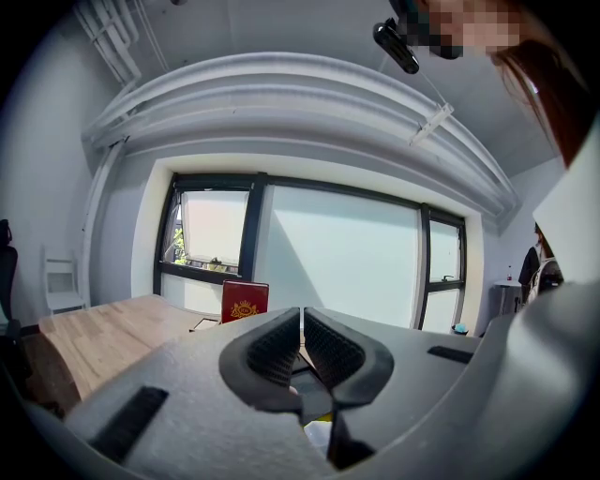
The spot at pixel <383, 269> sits 1.18 meters from the camera.
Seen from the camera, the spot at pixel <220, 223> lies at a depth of 1.21 meters.
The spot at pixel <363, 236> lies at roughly 1.19 meters from the camera.
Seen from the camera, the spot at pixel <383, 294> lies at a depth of 1.15 meters.
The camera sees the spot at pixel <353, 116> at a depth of 0.68 meters.
